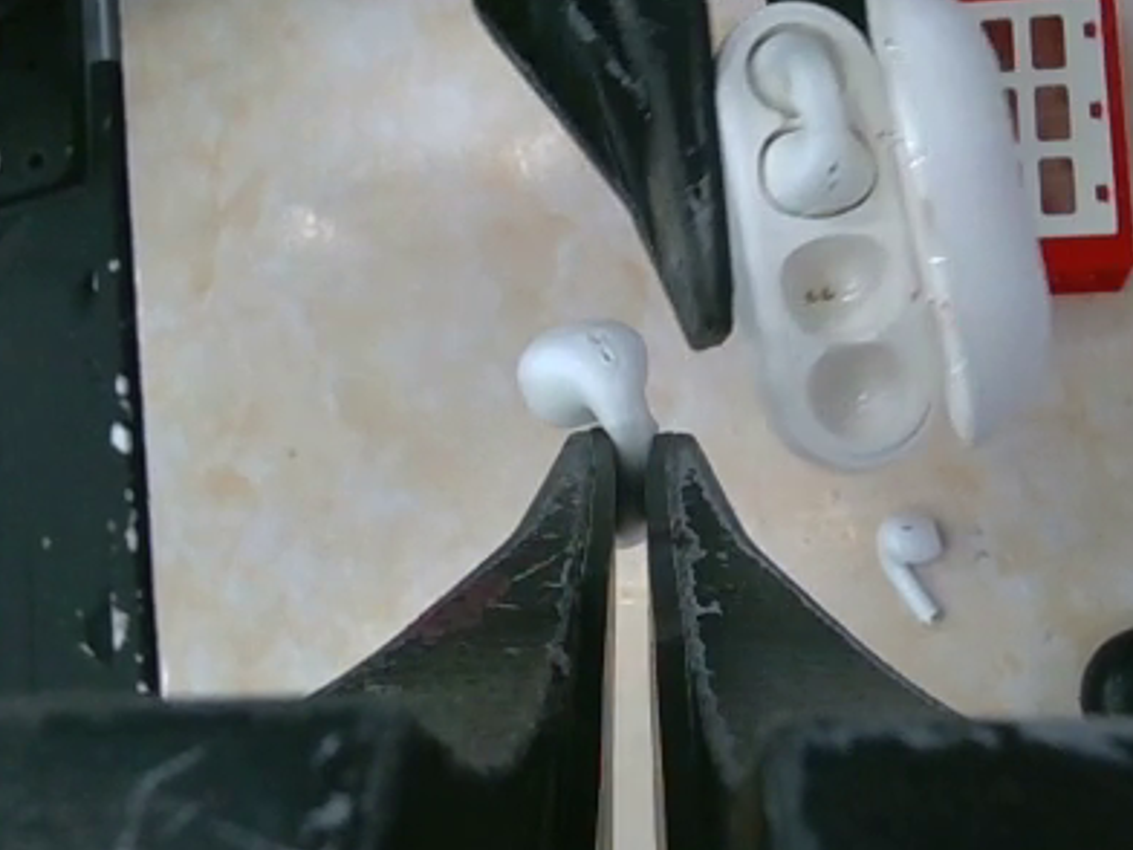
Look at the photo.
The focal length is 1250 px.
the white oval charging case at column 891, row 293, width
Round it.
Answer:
I'd say 4 centimetres.
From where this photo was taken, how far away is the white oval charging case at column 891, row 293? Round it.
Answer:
Approximately 17 centimetres.
